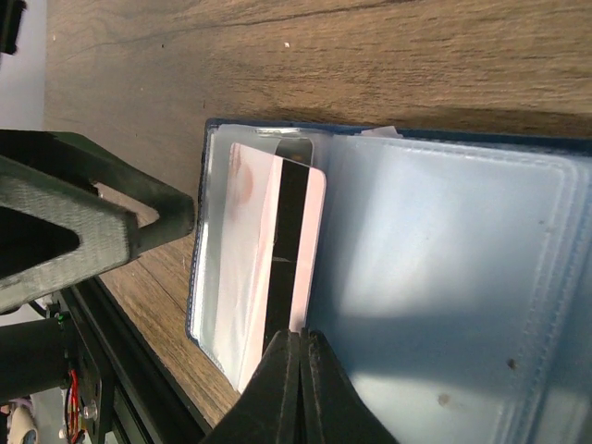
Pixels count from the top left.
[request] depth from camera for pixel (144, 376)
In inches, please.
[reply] Approximately 9.8 inches.
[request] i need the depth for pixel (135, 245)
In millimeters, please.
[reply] I'd estimate 109 millimeters.
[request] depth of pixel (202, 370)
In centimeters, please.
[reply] That's 17.5 centimeters.
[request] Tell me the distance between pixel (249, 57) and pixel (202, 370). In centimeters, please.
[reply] I'd say 14.4 centimeters.
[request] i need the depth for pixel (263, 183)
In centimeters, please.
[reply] I'd say 11.0 centimeters.
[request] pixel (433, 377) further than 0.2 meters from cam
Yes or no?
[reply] No.
